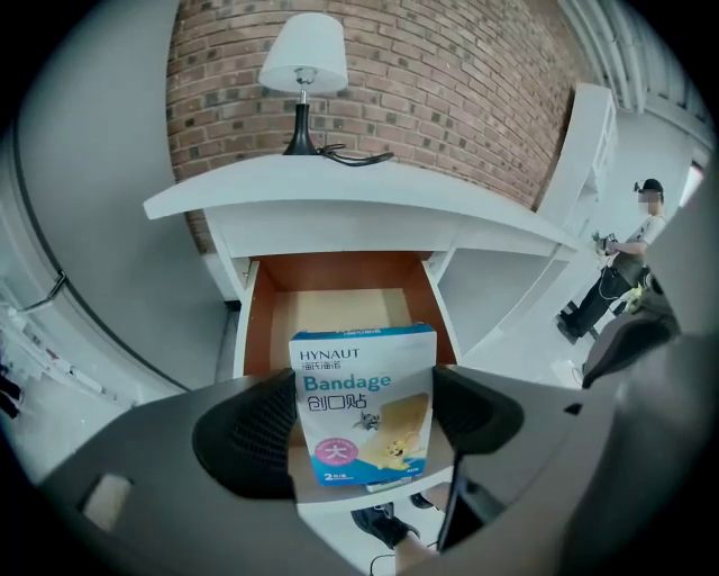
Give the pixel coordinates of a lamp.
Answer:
(302, 69)

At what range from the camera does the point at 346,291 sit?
1.166ft

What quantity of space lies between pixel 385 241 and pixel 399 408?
0.593 feet

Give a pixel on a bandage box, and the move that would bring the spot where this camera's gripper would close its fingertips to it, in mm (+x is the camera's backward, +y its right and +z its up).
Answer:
(362, 396), offset (27, -9, -6)

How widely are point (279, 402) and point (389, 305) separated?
0.31m

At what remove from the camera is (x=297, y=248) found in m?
0.19

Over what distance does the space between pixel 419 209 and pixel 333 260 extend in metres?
0.15

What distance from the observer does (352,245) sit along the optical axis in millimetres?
204

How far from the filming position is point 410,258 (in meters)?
0.29

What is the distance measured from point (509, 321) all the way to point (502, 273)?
46.3 cm

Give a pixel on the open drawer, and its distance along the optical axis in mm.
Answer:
(334,308), 330 mm

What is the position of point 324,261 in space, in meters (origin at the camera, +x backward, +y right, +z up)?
(-0.269, -0.065, 0.040)

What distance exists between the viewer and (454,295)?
0.89m

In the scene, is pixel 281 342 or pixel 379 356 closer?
pixel 379 356

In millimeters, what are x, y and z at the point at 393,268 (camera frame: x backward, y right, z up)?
(-313, 55, 34)

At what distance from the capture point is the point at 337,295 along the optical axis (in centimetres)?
34.7

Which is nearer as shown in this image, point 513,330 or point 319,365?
point 319,365

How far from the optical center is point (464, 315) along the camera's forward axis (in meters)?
0.83

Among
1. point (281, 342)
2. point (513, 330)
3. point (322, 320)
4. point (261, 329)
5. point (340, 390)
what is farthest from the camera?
point (513, 330)

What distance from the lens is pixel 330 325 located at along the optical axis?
31.1 centimetres

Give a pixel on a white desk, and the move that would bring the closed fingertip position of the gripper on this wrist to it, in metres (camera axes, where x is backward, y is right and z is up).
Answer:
(336,186), offset (0.005, -0.027, 0.121)
